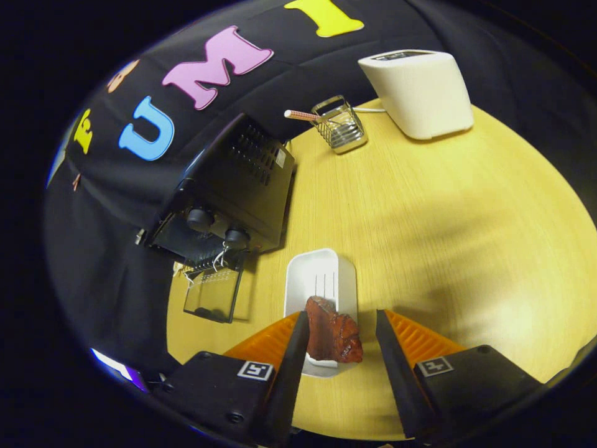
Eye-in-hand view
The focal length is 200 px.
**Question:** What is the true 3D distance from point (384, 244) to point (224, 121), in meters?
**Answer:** Roughly 0.737 meters.

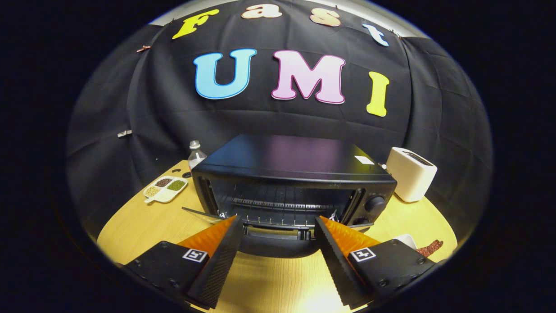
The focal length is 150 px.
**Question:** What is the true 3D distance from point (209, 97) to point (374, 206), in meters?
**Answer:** Roughly 0.753 meters.

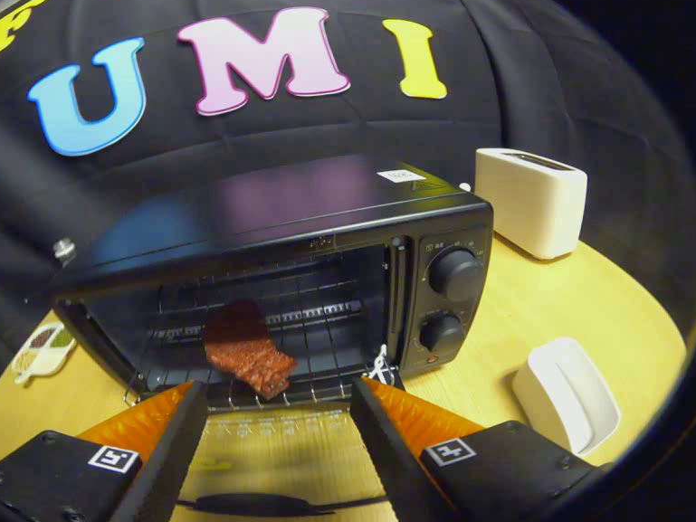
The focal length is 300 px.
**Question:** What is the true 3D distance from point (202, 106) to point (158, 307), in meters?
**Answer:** Roughly 0.521 meters.

